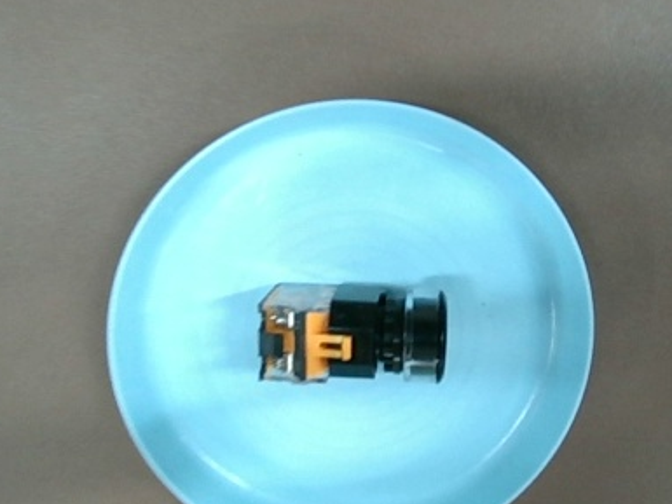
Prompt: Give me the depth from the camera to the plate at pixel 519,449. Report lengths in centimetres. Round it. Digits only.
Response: 27

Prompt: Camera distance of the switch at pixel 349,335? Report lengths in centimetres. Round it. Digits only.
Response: 23

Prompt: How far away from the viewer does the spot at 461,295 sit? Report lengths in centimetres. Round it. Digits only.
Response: 27

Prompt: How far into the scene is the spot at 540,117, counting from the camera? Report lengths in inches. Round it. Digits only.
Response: 10

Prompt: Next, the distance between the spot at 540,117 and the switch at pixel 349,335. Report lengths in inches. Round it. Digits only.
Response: 4

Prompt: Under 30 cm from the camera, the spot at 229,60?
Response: yes

